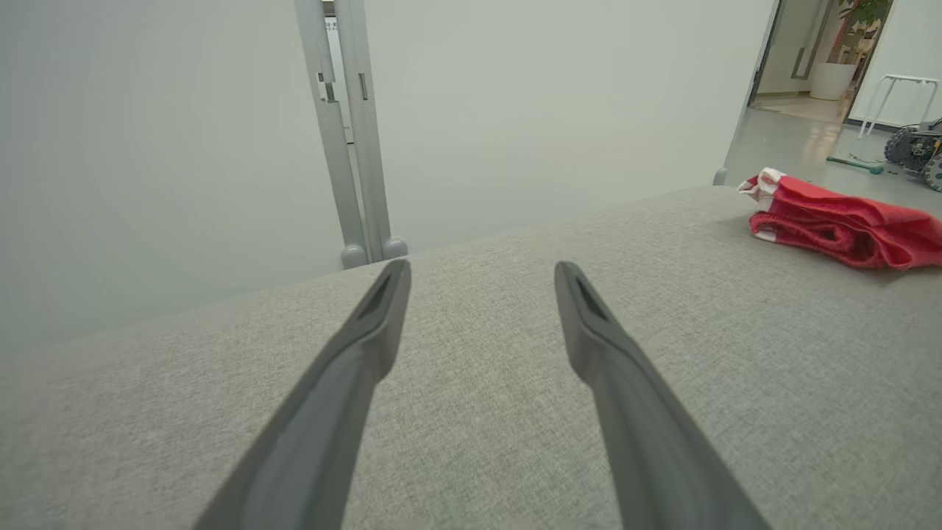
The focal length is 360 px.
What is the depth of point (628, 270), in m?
0.296
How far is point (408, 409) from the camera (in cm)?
17.7
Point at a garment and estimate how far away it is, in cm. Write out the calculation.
Pixel: (846, 221)
Opposite edges: (831, 257), (848, 196)
Size in pixels = √((848 - 831)² + (257 - 196)²) = 63 px
Real size ≈ 5.5 cm
Depth = focal length × real size / size in pixels = 360 × 5.5 / 63 = 31.4 cm
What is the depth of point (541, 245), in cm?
34.0
